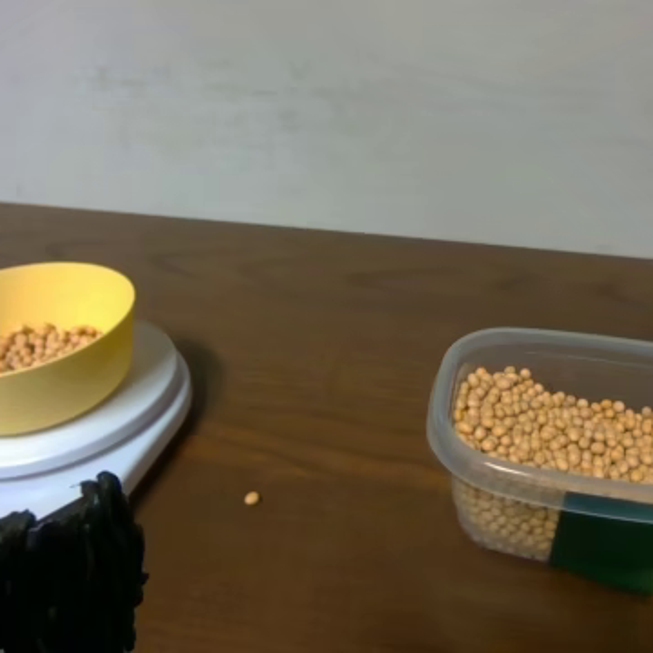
Question: How far in the gripper's pointing direction does the pale-yellow bowl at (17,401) lie beyond the fingertips?
Answer: Something like 164 mm.

